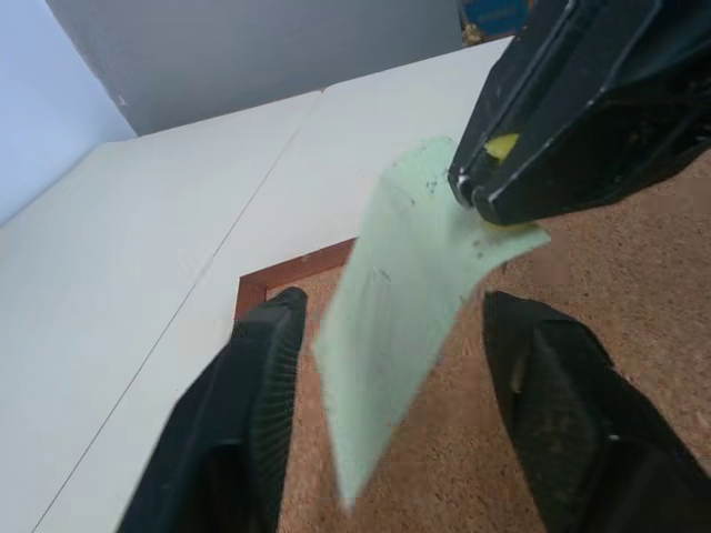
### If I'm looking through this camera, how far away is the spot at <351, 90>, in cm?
48.7

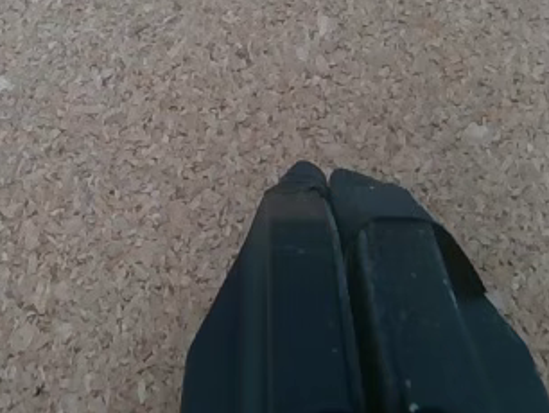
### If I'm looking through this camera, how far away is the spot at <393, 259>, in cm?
7.6

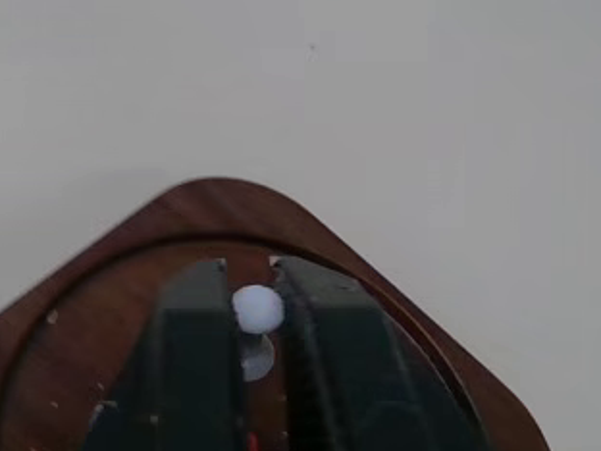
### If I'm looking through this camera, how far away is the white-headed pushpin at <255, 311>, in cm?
8.8

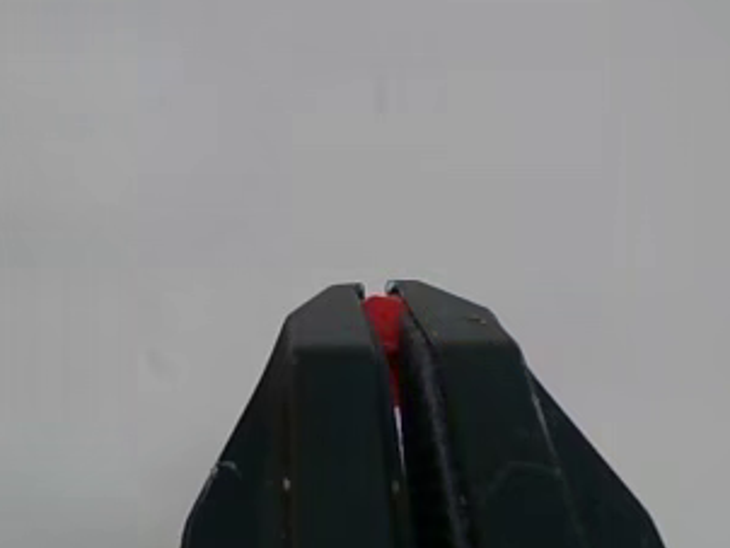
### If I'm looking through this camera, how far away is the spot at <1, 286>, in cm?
15.9

